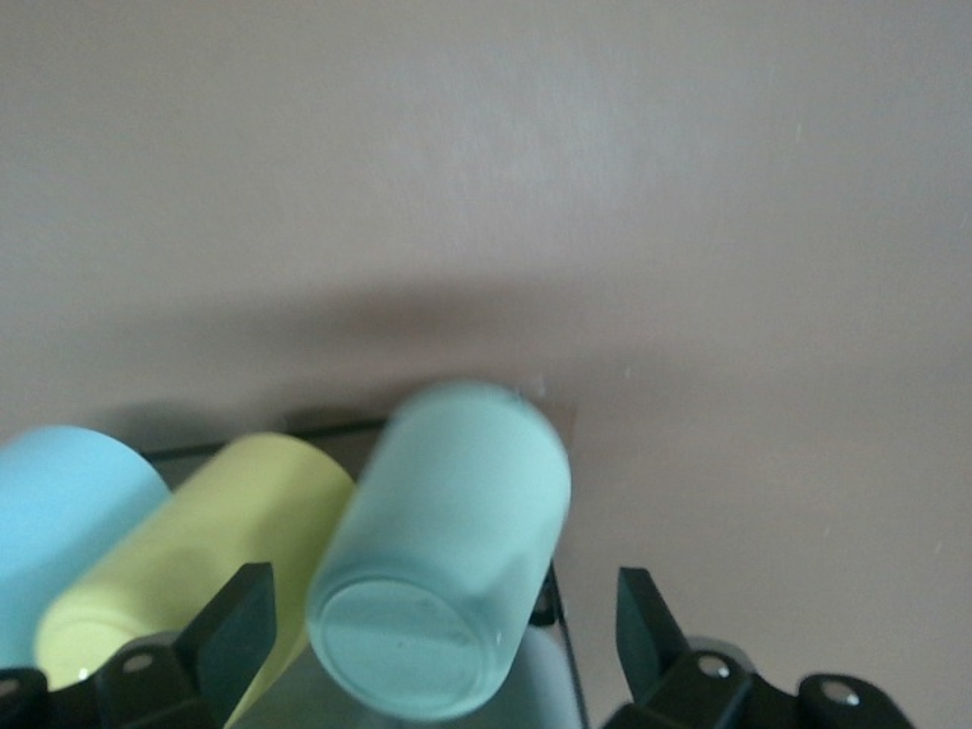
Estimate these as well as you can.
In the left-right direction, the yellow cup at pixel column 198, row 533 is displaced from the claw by 8 centimeters left.
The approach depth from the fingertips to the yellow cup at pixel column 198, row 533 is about 1 centimeter.
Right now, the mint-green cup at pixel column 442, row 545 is 1 centimeter from the gripper tips.
